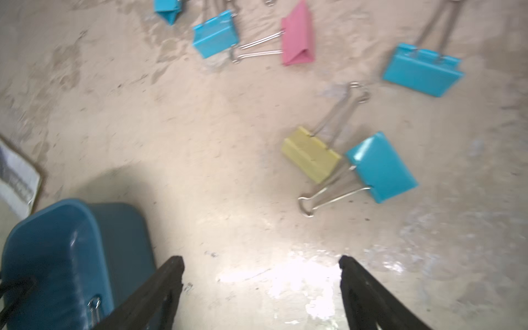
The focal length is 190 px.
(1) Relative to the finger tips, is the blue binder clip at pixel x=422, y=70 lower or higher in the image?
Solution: Higher.
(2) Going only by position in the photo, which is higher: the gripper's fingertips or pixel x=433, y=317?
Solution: The gripper's fingertips.
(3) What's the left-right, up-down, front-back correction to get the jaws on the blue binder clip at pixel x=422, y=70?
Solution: 0.136m to the right / 0.084m up / 0.113m forward.
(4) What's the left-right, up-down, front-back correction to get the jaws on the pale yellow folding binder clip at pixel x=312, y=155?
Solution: 0.048m to the right / 0.016m up / 0.098m forward.
